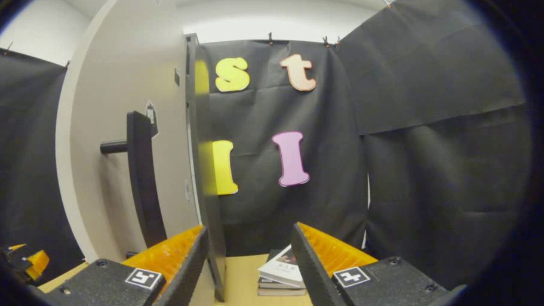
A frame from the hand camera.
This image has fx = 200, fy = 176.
* **estimated depth of the point at [374, 133]:** 34 inches
* **estimated depth of the point at [246, 195]:** 36 inches
* **estimated depth of the point at [316, 244]:** 4 inches
* **estimated depth of the point at [277, 123]:** 38 inches
* **estimated depth of the point at [270, 206]:** 36 inches
* **estimated depth of the point at [294, 280]:** 16 inches
* **estimated 3D distance, the point at [316, 244] to the point at [270, 206]:** 33 inches
* **estimated 3D distance, the point at [294, 280] to the point at [246, 195]:** 22 inches
